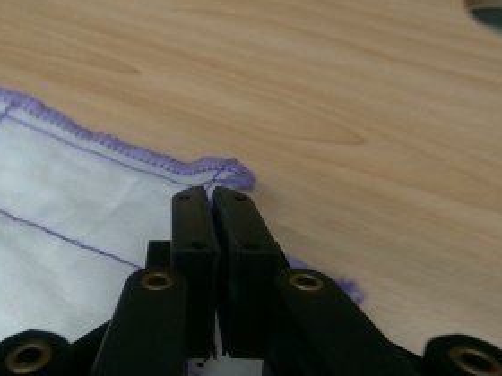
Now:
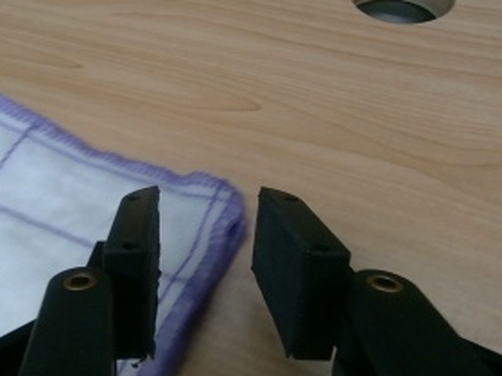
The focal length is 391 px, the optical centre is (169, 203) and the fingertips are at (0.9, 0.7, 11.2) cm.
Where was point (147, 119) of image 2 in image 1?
[224, 145]
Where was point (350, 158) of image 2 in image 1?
[487, 217]
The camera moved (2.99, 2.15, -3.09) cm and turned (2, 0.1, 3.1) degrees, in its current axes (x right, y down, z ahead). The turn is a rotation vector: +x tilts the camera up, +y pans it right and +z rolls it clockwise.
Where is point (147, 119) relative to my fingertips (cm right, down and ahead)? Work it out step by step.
Match in image 1: (224, 145)
Lens distortion: small
With the camera's turn undone = (224, 145) rotated by (-2, -0.1, -3.1) degrees = (220, 156)
Parallax in x = 220 − 147 = 73 px
Pixels from centre = 220 − 169 = 51 px
Depth = (focal length × move right − pixels from centre × move ahead) ÷ parallax = (391 × 2.99 − 51 × (-3.09)) ÷ 73 = (1169.09 − (-157.59)) ÷ 73 = 1326.68 ÷ 73 = 18.2 cm
Right of the camera = (x − centre x) × depth ÷ focal length = (147 − 169) × 18.2 ÷ 391 = -1.0 cm
Down from the camera = (y − centre y) × depth ÷ focal length = (119 − 203) × 18.2 ÷ 391 = -3.9 cm
From the fingertips = (right, down, depth) − fingertips = (-1.0, -3.9, 18.2) − (0.9, 0.7, 11.2) = (-1.9, -4.6, 7.0) cm
Would the fingertips close on that exact spot? no
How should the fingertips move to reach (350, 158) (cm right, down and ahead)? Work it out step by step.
Match in image 1: (487, 217)
Lens distortion: small
With the camera's turn undone = (487, 217) rotated by (-2, -0.1, -3.1) degrees = (487, 213)
Parallax in x = 487 − 350 = 137 px
Pixels from centre = 487 − 169 = 318 px
Depth = (focal length × move right − pixels from centre × move ahead) ÷ parallax = (391 × 2.99 − 318 × (-3.09)) ÷ 137 = (1169.09 − (-982.62)) ÷ 137 = 2151.71 ÷ 137 = 15.7 cm
Right of the camera = (x − centre x) × depth ÷ focal length = (350 − 169) × 15.7 ÷ 391 = 7.3 cm
Down from the camera = (y − centre y) × depth ÷ focal length = (158 − 203) × 15.7 ÷ 391 = -1.8 cm
From the fingertips = (right, down, depth) − fingertips = (7.3, -1.8, 15.7) − (0.9, 0.7, 11.2) = (6.4, -2.5, 4.5) cm
Would the fingertips close on that exact spot? no
